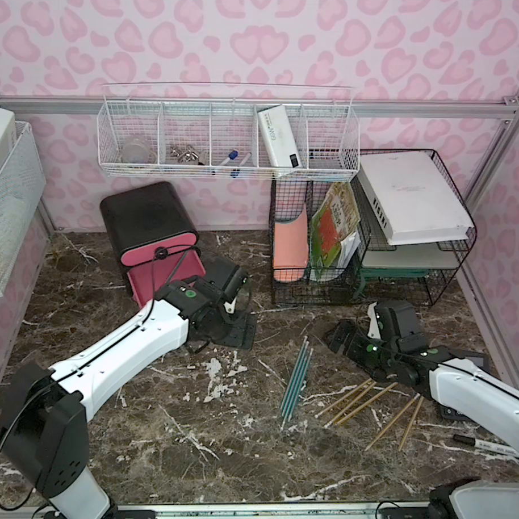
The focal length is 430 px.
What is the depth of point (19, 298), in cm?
111.9
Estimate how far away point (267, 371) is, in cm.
95.4
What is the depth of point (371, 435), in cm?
85.9
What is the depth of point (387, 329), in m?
0.719
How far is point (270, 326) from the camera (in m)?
1.021
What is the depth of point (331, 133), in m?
1.005
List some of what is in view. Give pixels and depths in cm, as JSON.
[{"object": "green red booklet", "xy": [337, 226], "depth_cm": 103.4}, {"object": "white box in basket", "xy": [281, 143], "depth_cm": 93.5}, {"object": "black wire file rack", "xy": [320, 238], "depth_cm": 111.0}, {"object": "white paper stack", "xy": [417, 203], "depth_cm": 93.7}, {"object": "black wire paper tray", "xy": [439, 261], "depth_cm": 92.3}, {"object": "pink folder", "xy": [291, 240], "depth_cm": 119.6}]
